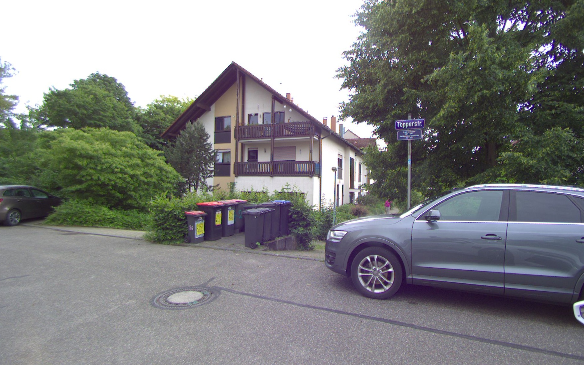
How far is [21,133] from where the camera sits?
1974cm

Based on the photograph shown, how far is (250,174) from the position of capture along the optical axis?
23.7 metres

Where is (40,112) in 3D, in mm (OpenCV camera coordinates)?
(-22445, -6004, 27279)

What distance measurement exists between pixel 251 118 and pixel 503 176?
2075 cm

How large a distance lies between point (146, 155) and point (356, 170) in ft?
92.0

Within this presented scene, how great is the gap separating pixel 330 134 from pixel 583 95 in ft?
63.8

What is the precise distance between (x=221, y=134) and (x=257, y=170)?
5.67 m

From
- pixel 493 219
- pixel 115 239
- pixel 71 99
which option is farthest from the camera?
pixel 71 99

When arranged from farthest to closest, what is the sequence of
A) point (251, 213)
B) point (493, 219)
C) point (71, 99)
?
point (71, 99)
point (251, 213)
point (493, 219)

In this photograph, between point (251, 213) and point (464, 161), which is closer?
point (251, 213)

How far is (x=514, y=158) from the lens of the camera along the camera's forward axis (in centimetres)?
582

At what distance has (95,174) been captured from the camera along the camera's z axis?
41.9 ft

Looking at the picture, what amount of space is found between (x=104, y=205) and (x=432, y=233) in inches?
553

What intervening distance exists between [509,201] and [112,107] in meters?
37.3

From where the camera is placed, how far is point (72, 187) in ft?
41.6

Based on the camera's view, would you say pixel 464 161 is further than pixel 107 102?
No

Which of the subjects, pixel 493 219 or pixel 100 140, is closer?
pixel 493 219

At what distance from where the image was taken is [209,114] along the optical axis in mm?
26880

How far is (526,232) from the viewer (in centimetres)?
354

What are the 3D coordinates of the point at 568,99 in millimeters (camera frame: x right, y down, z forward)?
(7089, -2050, 7740)

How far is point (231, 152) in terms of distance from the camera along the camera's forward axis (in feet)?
85.4

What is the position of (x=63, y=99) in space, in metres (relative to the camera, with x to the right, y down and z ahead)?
(-19.78, -6.89, 26.42)

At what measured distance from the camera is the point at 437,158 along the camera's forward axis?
9.13 metres
